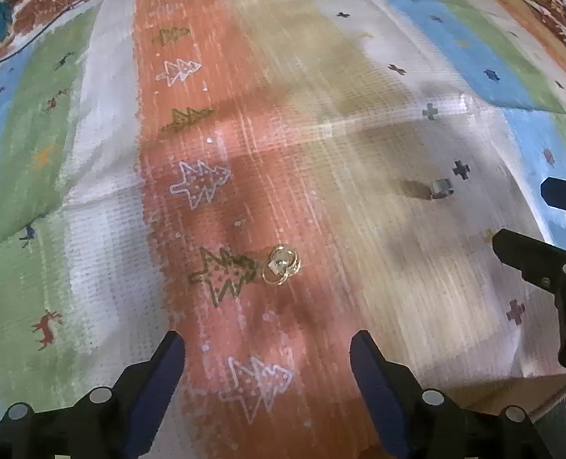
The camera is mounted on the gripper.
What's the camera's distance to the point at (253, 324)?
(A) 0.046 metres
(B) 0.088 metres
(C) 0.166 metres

C

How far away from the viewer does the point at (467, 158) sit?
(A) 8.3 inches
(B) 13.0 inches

A

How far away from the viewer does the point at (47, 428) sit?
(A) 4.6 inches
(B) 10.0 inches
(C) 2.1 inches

C

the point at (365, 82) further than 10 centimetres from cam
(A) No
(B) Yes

B

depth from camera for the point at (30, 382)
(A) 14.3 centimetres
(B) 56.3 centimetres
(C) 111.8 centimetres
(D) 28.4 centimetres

A

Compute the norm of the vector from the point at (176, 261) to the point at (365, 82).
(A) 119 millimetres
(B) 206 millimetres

B

